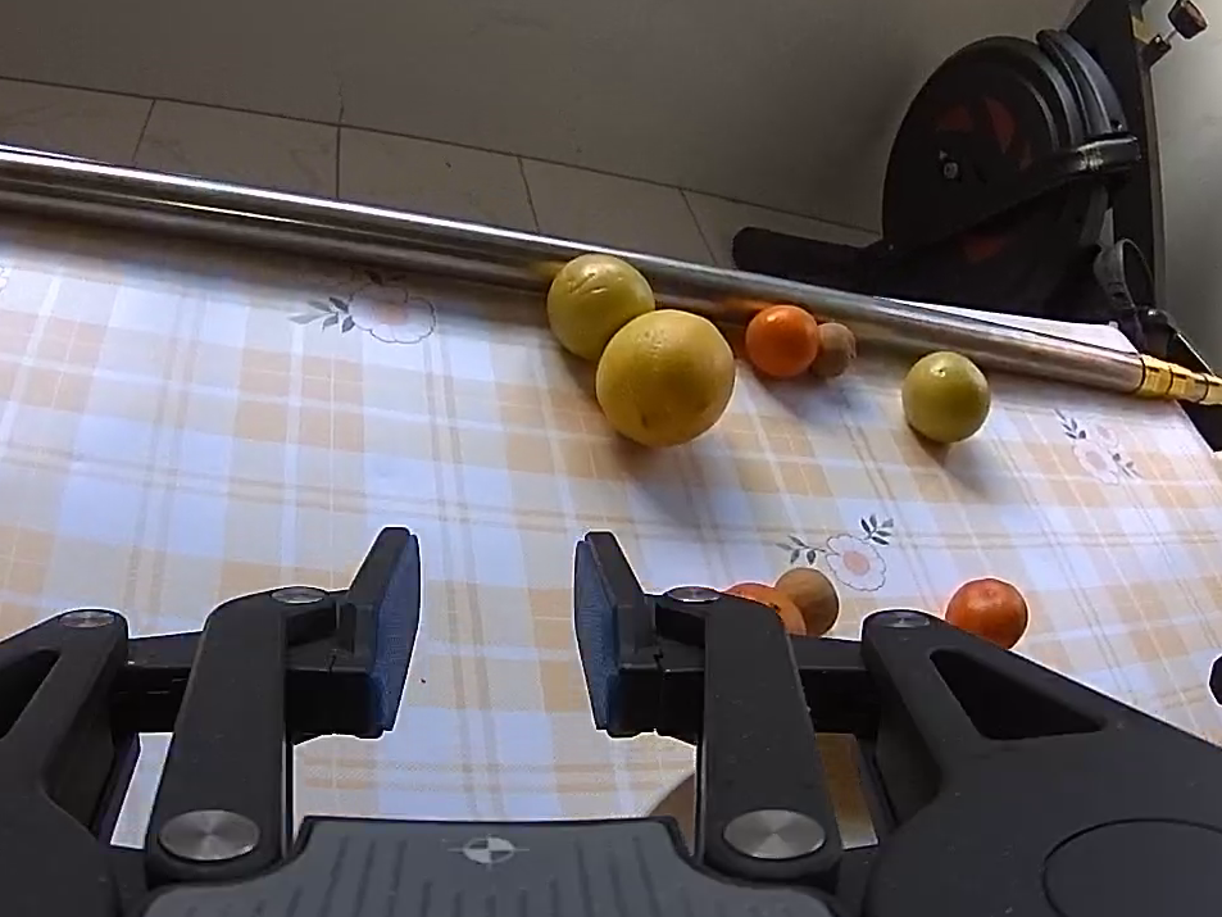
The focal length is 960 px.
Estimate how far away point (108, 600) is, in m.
0.276
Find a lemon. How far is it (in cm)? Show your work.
Pixel: (669, 370)
Endpoints: (615, 428), (715, 328)
Size in the image = sqrt((715 - 615)^2 + (428 - 328)^2) = 141 px
Actual size ≈ 5.8 cm
Distance from the camera = focal length * actual size / size in the image = 960 * 5.8 / 141 = 39.5 cm
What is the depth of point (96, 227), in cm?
40.6
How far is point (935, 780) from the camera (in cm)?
6.6
